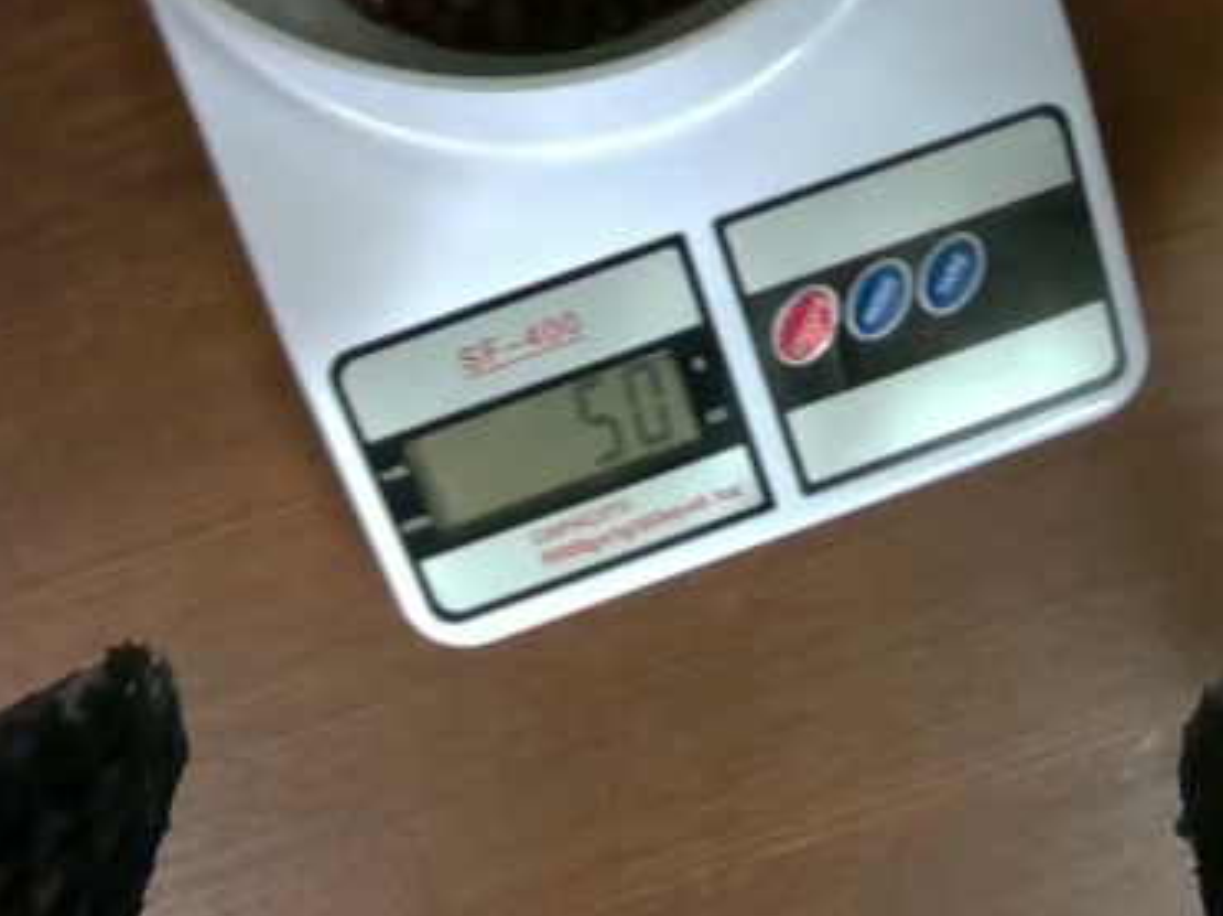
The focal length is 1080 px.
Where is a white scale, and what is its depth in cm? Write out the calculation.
Position in the image: (669, 329)
Opposite edges: (272, 312), (1075, 66)
Size in the image = sqrt((1075 - 272)**2 + (312 - 66)**2) = 840 px
Real size ~ 15.2 cm
Depth = focal length * real size / size in the image = 1080 * 15.2 / 840 = 19.5 cm
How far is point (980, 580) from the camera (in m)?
0.23
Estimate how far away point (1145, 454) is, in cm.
22.7
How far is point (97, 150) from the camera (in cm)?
20.9
